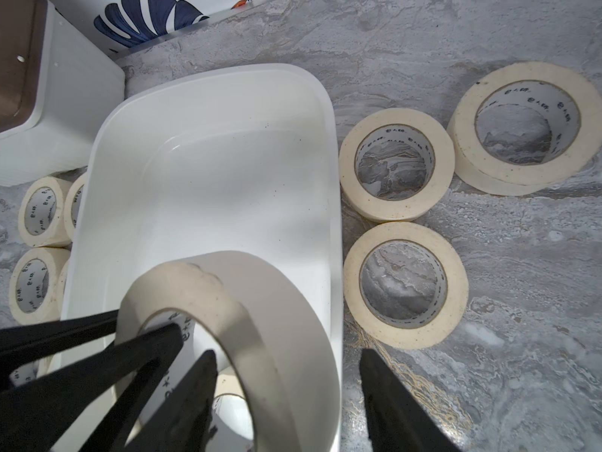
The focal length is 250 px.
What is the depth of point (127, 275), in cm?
37.9
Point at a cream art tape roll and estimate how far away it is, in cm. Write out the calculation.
Position in the image: (544, 87)
Edges: (502, 68), (549, 185)
Apparent size = sqrt((549 - 502)^2 + (185 - 68)^2) = 126 px
Physical size ≈ 11.9 cm
Distance from the camera = focal length * physical size / apparent size = 250 * 11.9 / 126 = 23.6 cm
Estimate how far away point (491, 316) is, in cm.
25.4
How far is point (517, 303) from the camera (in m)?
0.249
